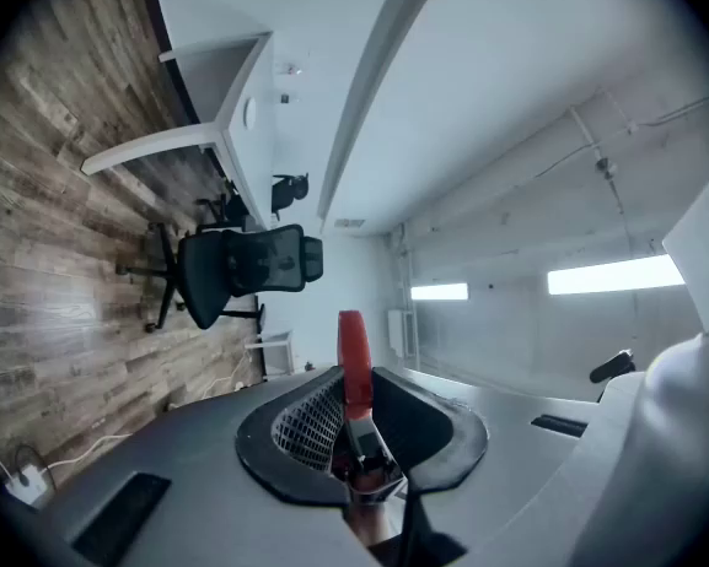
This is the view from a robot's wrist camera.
<question>I need to know which of the point at 460,264 and the point at 323,231 is farther from the camera.</question>
<answer>the point at 323,231</answer>
<question>How much farther from the viewer is the point at 500,318 than the point at 349,149? (Unit: m) Round it.</question>
<answer>0.5 m</answer>
<question>Need depth of the point at 328,201 from the camera. (Unit: m) Round it.</question>
<answer>2.8 m</answer>
<question>distance from camera to the point at 352,290? (Unit: m) Round it.</question>
<answer>4.3 m</answer>
<question>How far from the camera would you say the point at 355,109 is? (Unit: m) Round it.</question>
<answer>1.3 m</answer>
<question>Length of the straight line joining the point at 323,231 and the point at 328,201? (Unit: m) Round it.</question>
<answer>1.1 m</answer>
